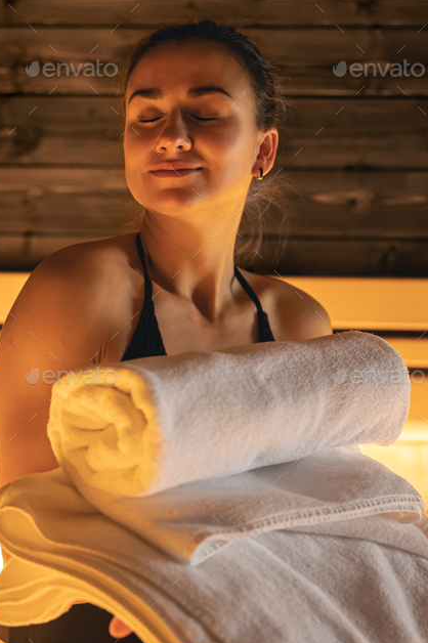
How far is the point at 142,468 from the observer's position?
21.6 inches

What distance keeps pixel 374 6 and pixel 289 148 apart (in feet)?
1.40

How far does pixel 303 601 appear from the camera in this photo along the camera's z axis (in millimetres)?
567

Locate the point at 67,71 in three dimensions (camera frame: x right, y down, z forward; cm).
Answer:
(-40, -67, 191)

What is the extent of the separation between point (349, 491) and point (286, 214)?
4.47 ft

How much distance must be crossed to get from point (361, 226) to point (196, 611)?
5.13ft

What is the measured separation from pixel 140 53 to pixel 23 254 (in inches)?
43.2

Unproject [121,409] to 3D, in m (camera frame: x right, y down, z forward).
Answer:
(-0.08, 0.07, 0.56)

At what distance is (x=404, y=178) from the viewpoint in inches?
75.5

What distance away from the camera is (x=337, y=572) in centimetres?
63

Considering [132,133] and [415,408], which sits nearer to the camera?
[132,133]

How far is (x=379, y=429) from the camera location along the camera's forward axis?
0.75 m

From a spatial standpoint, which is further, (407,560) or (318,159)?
(318,159)

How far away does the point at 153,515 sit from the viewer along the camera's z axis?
56cm

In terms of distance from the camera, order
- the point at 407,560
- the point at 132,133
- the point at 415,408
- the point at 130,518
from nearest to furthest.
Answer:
1. the point at 130,518
2. the point at 407,560
3. the point at 132,133
4. the point at 415,408

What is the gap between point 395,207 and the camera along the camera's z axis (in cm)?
192

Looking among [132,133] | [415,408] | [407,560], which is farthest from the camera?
[415,408]

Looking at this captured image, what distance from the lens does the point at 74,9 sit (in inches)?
74.7

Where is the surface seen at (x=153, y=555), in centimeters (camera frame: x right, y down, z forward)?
(-5, 19, 54)

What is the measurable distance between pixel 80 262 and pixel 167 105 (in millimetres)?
229

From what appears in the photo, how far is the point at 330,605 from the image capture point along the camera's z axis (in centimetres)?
58

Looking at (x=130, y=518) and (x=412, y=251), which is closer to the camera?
(x=130, y=518)

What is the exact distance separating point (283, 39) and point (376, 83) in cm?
28
